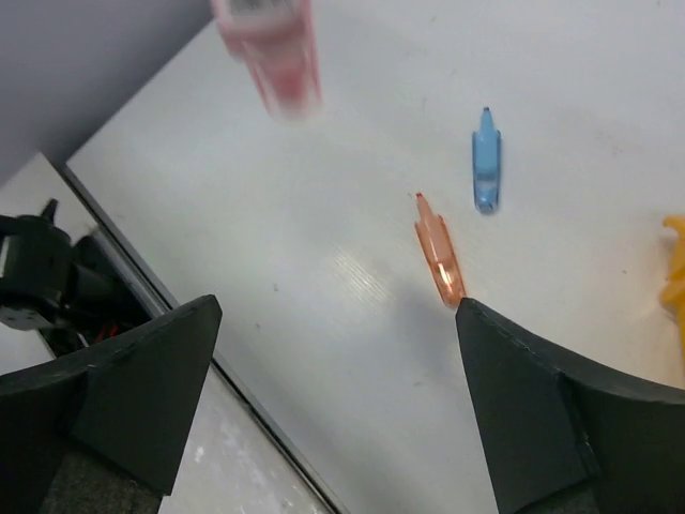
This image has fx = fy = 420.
Can you confirm the tiny blue-capped bottle lies to the right of the end effector?
Yep
On which side, left or right, of the fingers is the pink highlighter? Reply in plain English.
Left, no doubt.
How far past the fingertips, in the pointing direction, is the pink highlighter? Reply in plain English.
Approx. 1.0 cm.
The tiny blue-capped bottle — how far ahead of the fingertips along the approach axis? Reply in plain English.
Around 25.5 cm to go.
